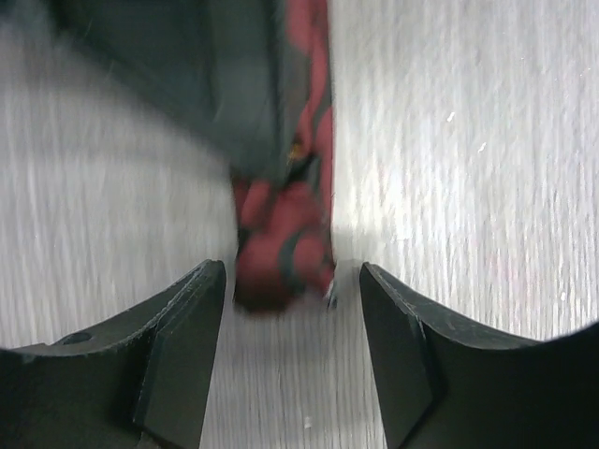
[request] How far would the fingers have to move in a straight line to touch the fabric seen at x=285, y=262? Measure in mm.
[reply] approx 9 mm
